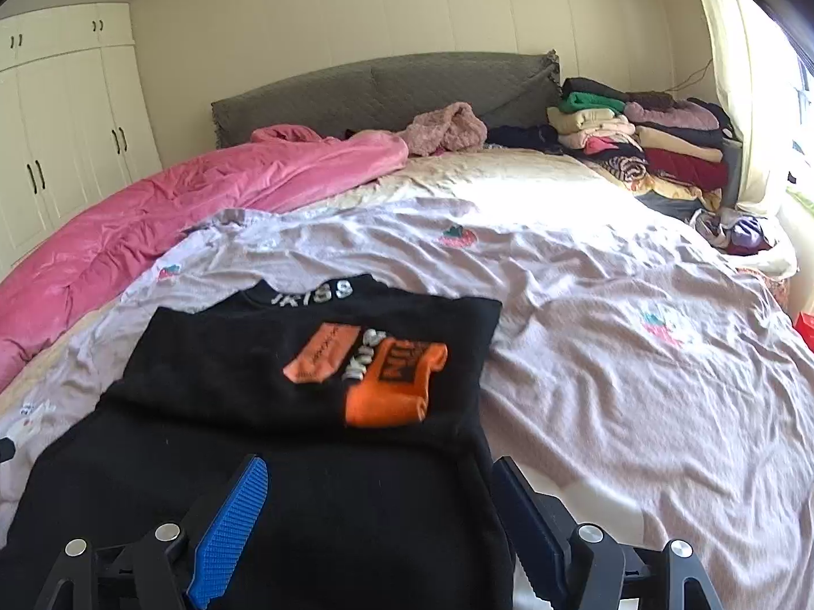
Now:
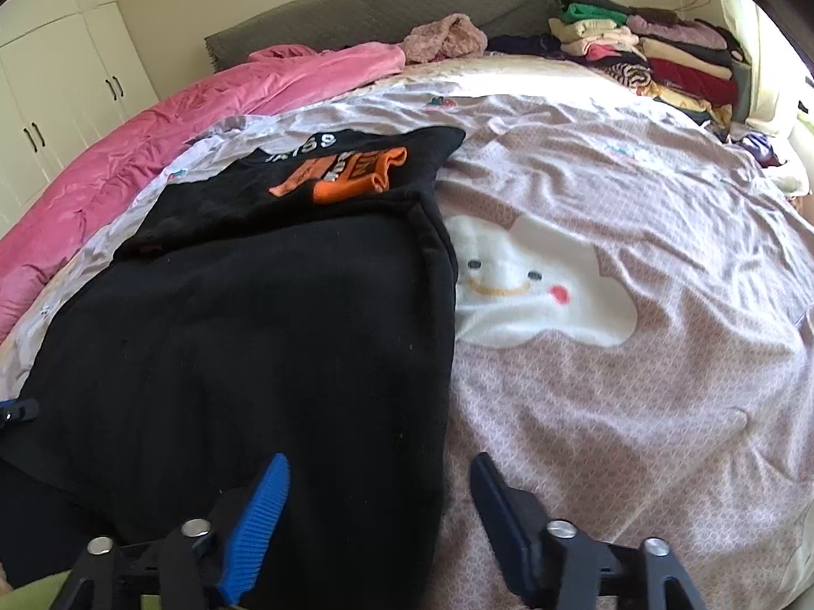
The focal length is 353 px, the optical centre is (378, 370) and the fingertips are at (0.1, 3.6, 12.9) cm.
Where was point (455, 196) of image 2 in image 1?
[503, 427]
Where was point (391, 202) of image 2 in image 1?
[438, 442]
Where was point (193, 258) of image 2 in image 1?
[197, 451]
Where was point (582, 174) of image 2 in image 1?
[626, 377]
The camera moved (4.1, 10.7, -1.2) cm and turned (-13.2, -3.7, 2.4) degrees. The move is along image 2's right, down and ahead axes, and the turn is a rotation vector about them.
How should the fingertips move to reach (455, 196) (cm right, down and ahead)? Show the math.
Same point in image 1: (503, 427)
Lens distortion: too large to triangulate
Estimated depth ≈ 22.3 cm
Right of the camera ≈ 5.4 cm
Down from the camera ≈ -12.3 cm
Offset = (right, down, depth) - fingertips = (5.4, -12.3, 22.3) - (0.1, 3.6, 12.9) = (5.3, -15.9, 9.4) cm
Between the fingers? no
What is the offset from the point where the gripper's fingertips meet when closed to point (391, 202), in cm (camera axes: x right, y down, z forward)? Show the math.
Same point in image 1: (438, 442)
Lens distortion: too large to triangulate
Estimated depth ≈ 21.7 cm
Right of the camera ≈ 0.9 cm
Down from the camera ≈ -11.3 cm
Offset = (right, down, depth) - fingertips = (0.9, -11.3, 21.7) - (0.1, 3.6, 12.9) = (0.8, -14.9, 8.8) cm
Between the fingers? no
